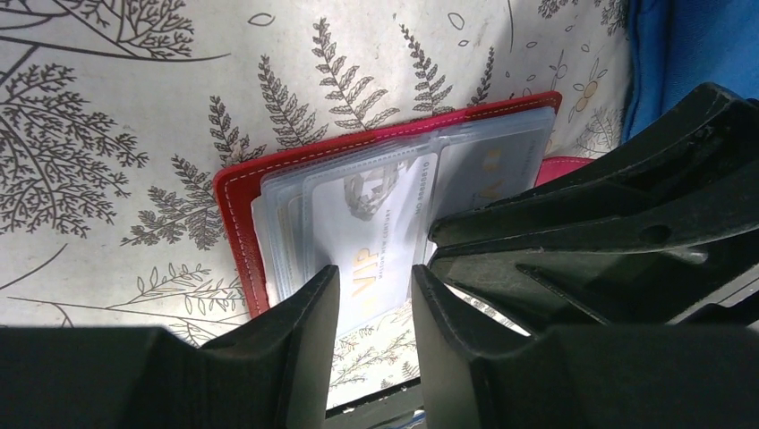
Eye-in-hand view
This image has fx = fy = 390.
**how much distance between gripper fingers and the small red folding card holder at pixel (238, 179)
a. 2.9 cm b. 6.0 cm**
b. 6.0 cm

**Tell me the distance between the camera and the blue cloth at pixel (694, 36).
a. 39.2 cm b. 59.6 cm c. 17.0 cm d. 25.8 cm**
c. 17.0 cm

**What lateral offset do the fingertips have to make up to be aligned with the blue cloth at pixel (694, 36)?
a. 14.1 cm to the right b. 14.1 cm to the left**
a. 14.1 cm to the right

